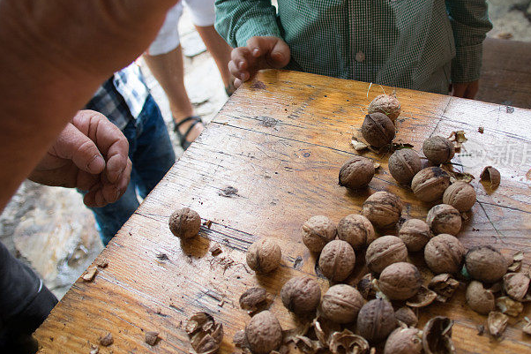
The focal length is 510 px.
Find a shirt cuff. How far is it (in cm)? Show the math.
Location: (257, 29)
Opposite edges: (236, 34), (277, 24)
Span in pixels = √((277 − 236)² + (34 − 24)²) = 42 px
True span ≈ 5.7 cm
Distance = focal length × true span ÷ span in pixels = 510 × 5.7 ÷ 42 = 69.2 cm
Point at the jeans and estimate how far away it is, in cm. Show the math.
Location: (143, 169)
Opposite edges: (106, 244), (159, 109)
Span in pixels = √((159 − 106)² + (244 − 109)²) = 145 px
True span ≈ 22.9 cm
Distance = focal length × true span ÷ span in pixels = 510 × 22.9 ÷ 145 = 80.5 cm
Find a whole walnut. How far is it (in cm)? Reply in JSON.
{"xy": [264, 334], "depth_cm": 40.7}
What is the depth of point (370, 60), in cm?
67.7
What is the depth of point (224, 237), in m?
0.490
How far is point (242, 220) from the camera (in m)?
0.500
